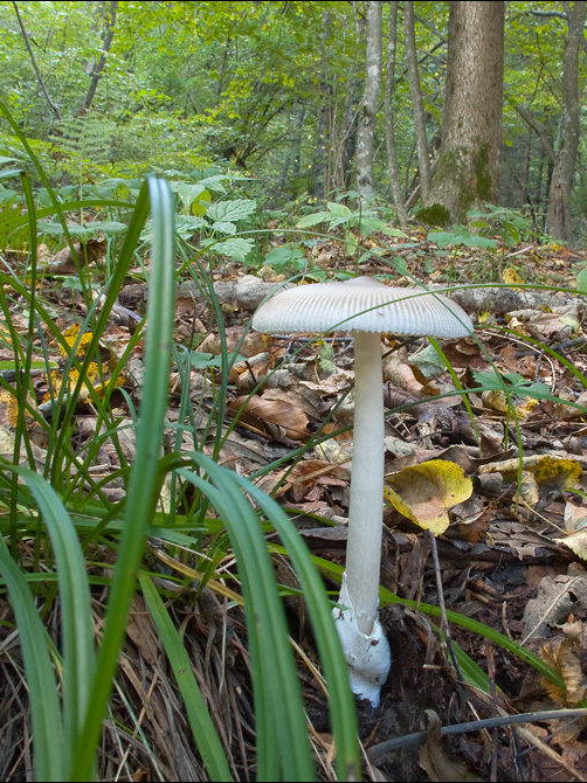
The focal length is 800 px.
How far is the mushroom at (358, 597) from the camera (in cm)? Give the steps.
Edge pixels: (452, 300), (357, 695)
Real size: about 15.0 cm
Size in pixels = sqrt((452 - 357)^2 + (695 - 300)^2) = 406 px
Depth = focal length * real size / size in pixels = 800 * 15.0 / 406 = 29.6 cm
